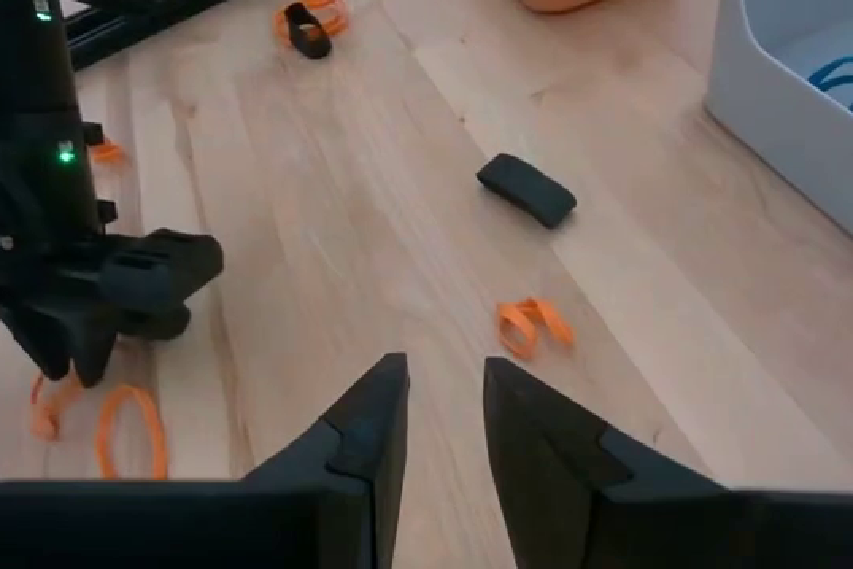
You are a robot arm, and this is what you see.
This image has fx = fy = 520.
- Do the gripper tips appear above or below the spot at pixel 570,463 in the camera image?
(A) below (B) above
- (B) above
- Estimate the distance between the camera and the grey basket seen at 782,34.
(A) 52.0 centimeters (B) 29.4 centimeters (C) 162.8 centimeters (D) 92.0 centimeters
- (B) 29.4 centimeters
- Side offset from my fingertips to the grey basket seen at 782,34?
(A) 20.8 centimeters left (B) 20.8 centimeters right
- (B) 20.8 centimeters right
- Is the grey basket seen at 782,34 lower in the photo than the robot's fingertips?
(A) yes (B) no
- (B) no
